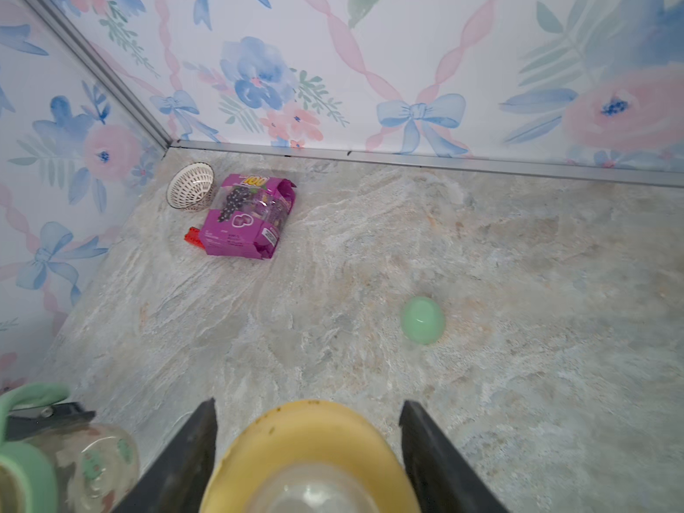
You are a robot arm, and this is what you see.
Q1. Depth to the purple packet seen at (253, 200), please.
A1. ~53.2 cm.

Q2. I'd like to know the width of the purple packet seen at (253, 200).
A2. ~14.4 cm.

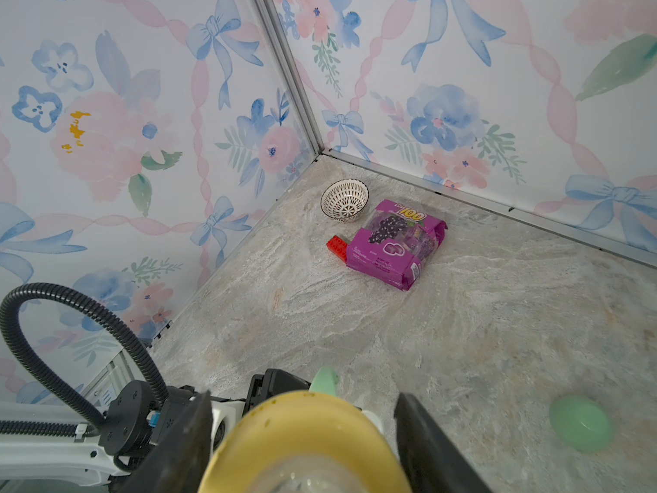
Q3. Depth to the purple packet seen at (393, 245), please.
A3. ~55.2 cm.

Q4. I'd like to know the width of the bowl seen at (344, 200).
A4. ~10.4 cm.

